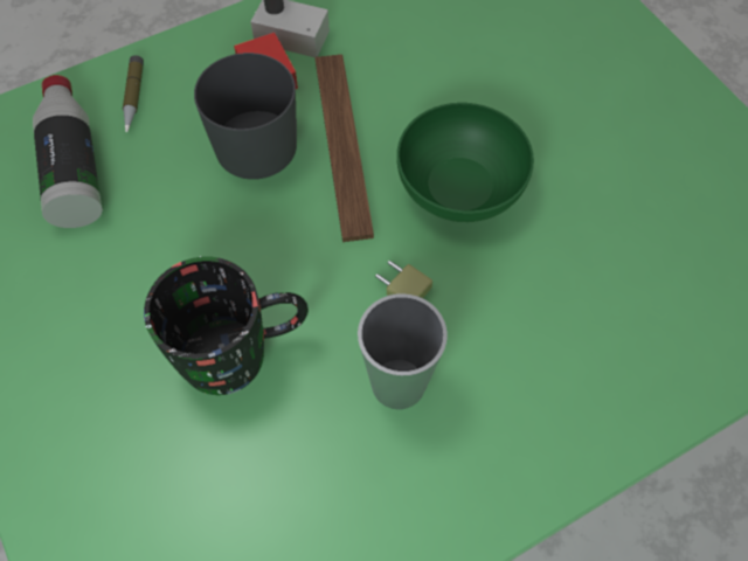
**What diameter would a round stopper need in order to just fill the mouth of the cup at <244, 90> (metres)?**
~0.095 m

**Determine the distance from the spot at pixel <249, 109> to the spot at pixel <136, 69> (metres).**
~0.138 m

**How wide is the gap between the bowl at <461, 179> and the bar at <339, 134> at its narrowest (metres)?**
~0.040 m

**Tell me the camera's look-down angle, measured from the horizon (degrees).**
~62 degrees

